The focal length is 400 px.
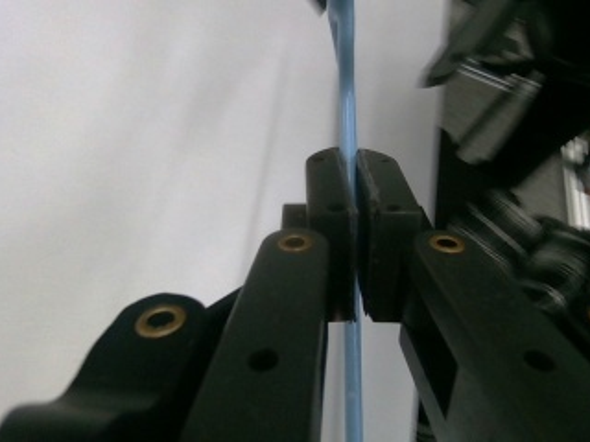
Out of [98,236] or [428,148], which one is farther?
[428,148]

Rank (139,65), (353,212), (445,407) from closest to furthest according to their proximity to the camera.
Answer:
(445,407), (353,212), (139,65)

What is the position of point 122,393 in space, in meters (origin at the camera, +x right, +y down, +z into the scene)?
(-0.022, 0.022, 0.053)

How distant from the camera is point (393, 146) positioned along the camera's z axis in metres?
0.315

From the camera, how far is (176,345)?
60 millimetres

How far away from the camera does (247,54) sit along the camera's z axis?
320 millimetres

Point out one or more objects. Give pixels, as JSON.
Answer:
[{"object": "blue hanger", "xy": [347, 118]}]

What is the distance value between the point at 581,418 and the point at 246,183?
24.7 centimetres

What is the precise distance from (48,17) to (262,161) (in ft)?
0.597

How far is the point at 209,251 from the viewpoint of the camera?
25.3 centimetres

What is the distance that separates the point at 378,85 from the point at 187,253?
0.695 ft

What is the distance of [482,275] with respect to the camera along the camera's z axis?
2.68 inches

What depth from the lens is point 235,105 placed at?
29.8 cm

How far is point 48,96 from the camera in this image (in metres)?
0.271

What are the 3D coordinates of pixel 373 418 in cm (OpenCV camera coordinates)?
(4.7, 11.7, 23.3)

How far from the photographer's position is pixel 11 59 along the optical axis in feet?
0.905

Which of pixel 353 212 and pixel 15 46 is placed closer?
pixel 353 212

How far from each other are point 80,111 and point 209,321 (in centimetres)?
25.5
